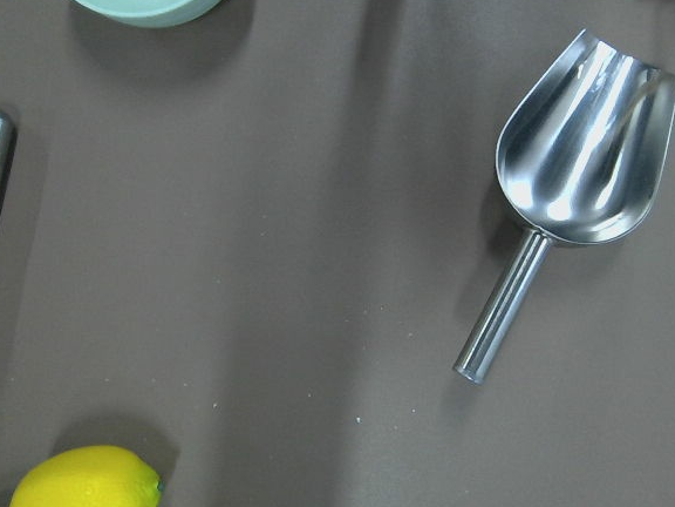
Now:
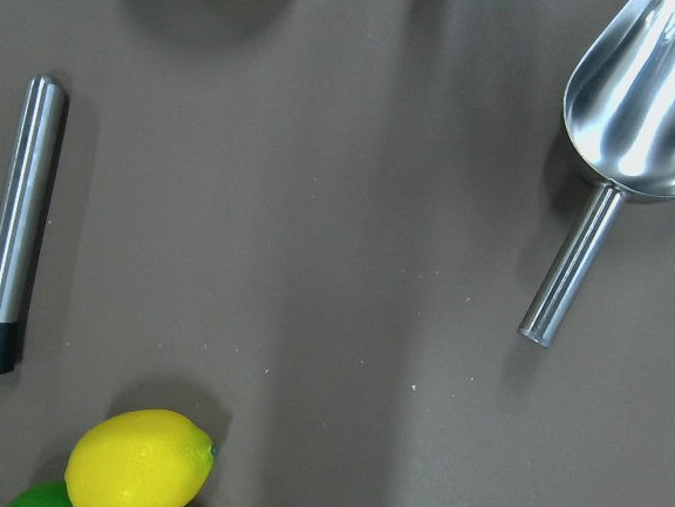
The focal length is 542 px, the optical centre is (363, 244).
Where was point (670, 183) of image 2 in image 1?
[593, 229]
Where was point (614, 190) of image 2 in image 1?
[541, 236]
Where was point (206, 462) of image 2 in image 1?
[153, 499]
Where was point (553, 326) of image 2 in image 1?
[486, 364]
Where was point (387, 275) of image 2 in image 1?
[333, 310]
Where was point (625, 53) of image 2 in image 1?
[556, 104]
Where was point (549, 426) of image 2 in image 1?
[485, 455]
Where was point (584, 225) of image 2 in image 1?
[514, 269]
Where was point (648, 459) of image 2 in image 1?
[577, 485]
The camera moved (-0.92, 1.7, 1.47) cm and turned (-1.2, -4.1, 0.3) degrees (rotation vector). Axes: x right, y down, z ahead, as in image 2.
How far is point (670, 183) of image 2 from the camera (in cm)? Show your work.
In image 1: (593, 229)
Lens distortion: small
Corrected for the turn = (593, 229) rotated by (1.2, 4.1, -0.3) degrees = (640, 216)
Shift in y = 216 − 183 = 33 px
Pixels from centre = 216 − 244 = -28 px
Depth = (focal length × move down − pixels from centre × move ahead) / shift = (542 × 1.7 − (-28) × 1.47) / 33 = (921.4 − (-41.16)) / 33 = 962.56 / 33 = 29.2 cm
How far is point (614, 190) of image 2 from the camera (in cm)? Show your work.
In image 1: (541, 236)
Lens distortion: small
Corrected for the turn = (541, 236) rotated by (1.2, 4.1, -0.3) degrees = (585, 223)
Shift in y = 223 − 190 = 33 px
Pixels from centre = 223 − 244 = -21 px
Depth = (focal length × move down − pixels from centre × move ahead) / shift = (542 × 1.7 − (-21) × 1.47) / 33 = (921.4 − (-30.87)) / 33 = 952.27 / 33 = 28.9 cm
